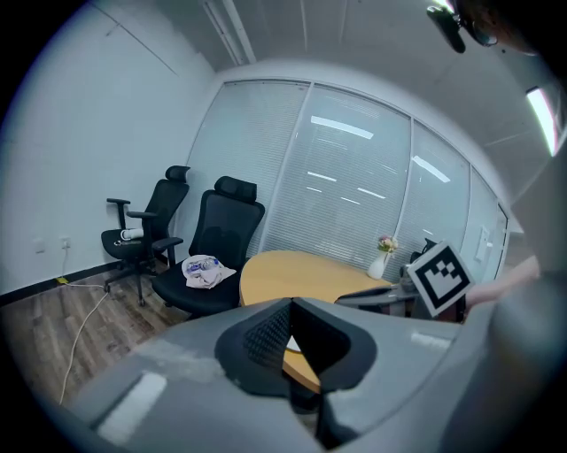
How far is pixel (236, 119) from pixel (312, 188)?
A. 20 in
B. 40 in
Answer:
B.
How far is pixel (380, 228) from pixel (200, 147)?
A. 73 in
B. 153 in
C. 319 in
Answer:
A.
How far is pixel (241, 285) from pixel (201, 195)?
A. 32 in
B. 45 in
Answer:
B.
